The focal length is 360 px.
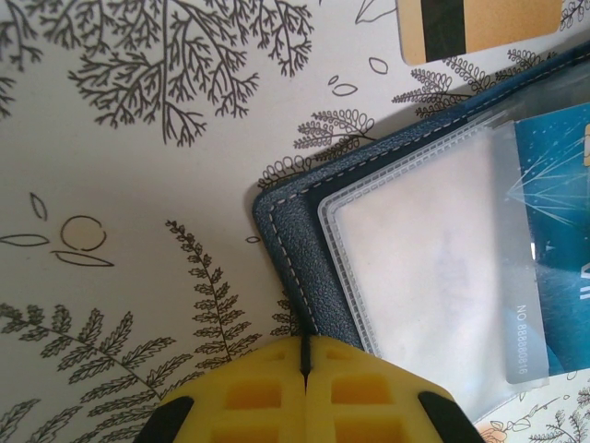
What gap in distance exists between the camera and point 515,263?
114 millimetres

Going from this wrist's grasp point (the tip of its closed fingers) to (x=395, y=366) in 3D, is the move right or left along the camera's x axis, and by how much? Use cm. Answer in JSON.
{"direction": "right", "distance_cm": 1.8}

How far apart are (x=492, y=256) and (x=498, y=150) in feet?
0.10

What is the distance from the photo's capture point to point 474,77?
94 millimetres

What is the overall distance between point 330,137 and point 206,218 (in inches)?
1.31

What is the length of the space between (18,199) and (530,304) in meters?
0.14

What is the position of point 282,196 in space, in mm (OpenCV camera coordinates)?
(-3, -6, 80)

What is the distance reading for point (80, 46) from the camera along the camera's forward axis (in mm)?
60

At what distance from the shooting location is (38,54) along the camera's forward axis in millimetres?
59

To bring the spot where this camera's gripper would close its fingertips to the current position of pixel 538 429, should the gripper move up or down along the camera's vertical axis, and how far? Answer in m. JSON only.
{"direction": "down", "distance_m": 0.057}

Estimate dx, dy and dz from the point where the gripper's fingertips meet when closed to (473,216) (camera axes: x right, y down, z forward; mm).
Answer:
(49, -36, 9)

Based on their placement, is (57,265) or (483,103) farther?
(483,103)

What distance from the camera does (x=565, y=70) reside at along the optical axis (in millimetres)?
103

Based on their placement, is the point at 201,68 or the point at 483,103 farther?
the point at 483,103

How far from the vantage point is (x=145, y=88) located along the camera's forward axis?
2.58 inches

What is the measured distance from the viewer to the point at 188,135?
2.78 inches

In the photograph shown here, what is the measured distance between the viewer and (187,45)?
0.218 ft

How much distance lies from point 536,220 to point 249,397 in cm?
9.9

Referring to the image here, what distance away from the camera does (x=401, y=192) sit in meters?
0.09

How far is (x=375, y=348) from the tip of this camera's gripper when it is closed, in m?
0.02

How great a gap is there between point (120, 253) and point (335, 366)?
4.9 centimetres

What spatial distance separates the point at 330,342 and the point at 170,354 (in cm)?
3.7

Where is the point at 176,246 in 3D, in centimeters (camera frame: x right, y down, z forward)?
(-2.6, 0.5, 7.5)

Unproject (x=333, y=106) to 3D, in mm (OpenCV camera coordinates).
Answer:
(8, -26, 81)

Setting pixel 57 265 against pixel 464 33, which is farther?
pixel 464 33
